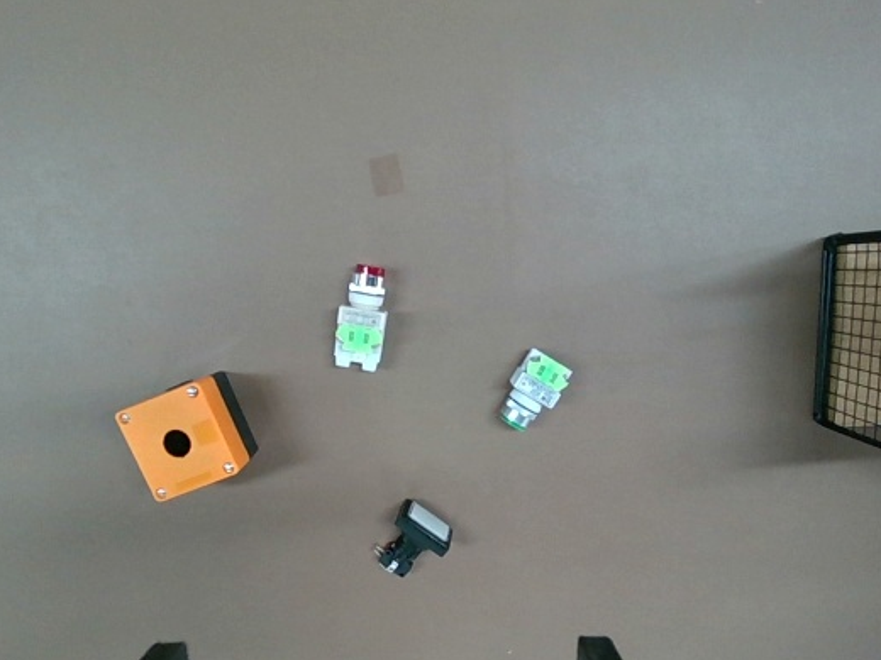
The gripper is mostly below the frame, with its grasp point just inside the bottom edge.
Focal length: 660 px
In the image from the wrist camera, what shift lines the gripper up on the red button at column 361, row 324?

left: 4.3 cm, up: 9.6 cm

In gripper-forward terms, how far away is the red button at column 361, row 324 from the tips?

36.0 cm

